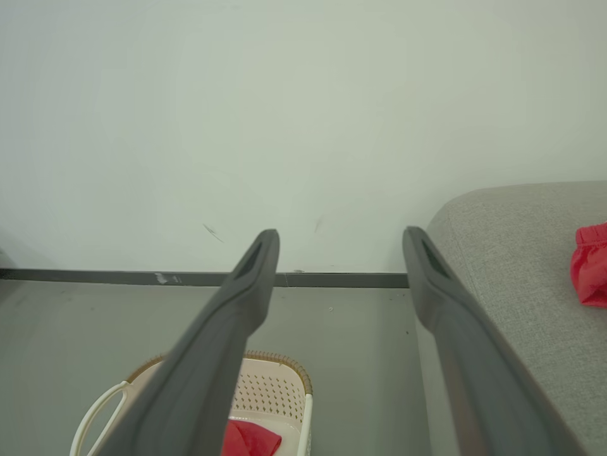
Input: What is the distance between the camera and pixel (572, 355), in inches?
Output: Approximately 7.6 in.
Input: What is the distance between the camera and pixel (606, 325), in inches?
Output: Approximately 7.9 in.
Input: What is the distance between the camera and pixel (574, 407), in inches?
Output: Approximately 6.6 in.
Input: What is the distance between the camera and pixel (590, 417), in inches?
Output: Approximately 6.2 in.
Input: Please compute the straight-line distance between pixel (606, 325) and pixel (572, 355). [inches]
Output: Approximately 1.4 in.
